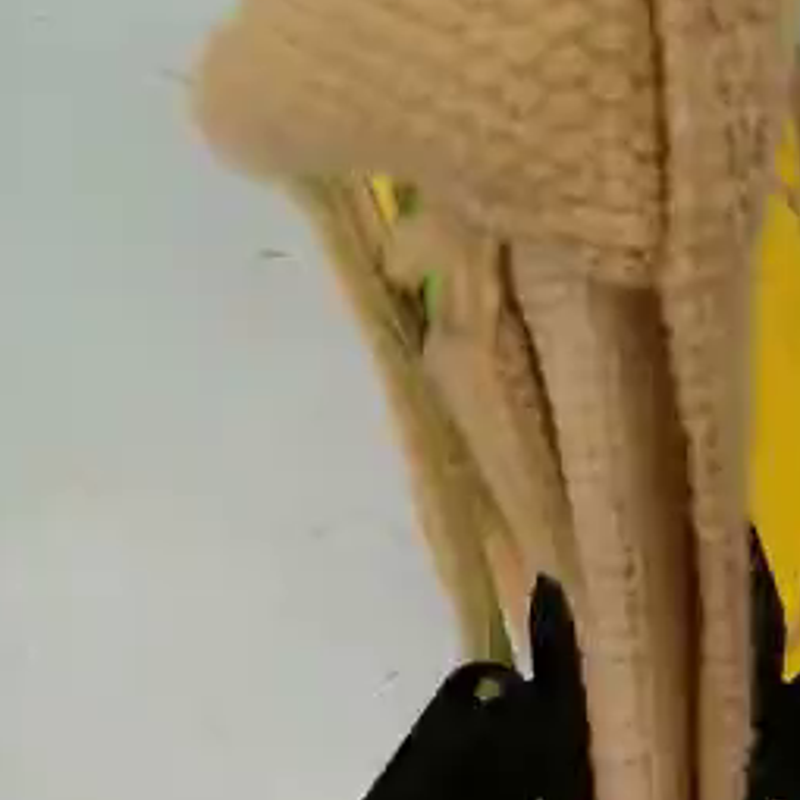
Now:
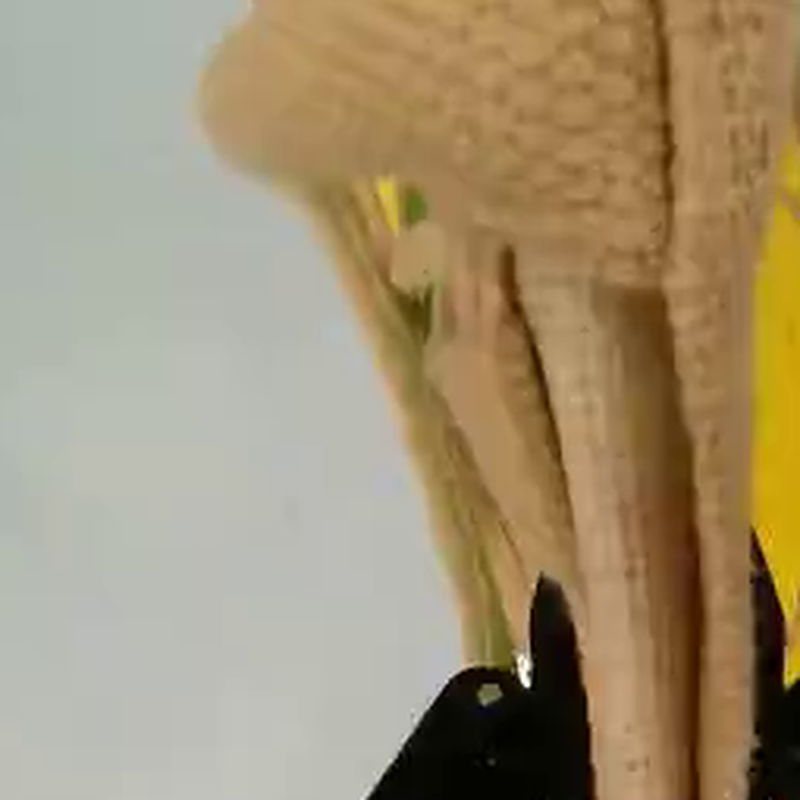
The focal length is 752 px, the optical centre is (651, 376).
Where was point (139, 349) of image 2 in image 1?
[4, 568]
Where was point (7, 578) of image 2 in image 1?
out of view
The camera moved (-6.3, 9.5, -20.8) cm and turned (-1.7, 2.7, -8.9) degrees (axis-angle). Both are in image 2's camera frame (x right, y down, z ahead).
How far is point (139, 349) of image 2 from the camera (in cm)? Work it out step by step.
Same point in image 1: (4, 568)
Lens distortion: too large to triangulate
Estimated depth ≈ 89.1 cm
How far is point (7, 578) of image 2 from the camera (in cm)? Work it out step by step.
Same point in image 1: out of view, so can't triangulate
Estimated depth ≈ 96.9 cm
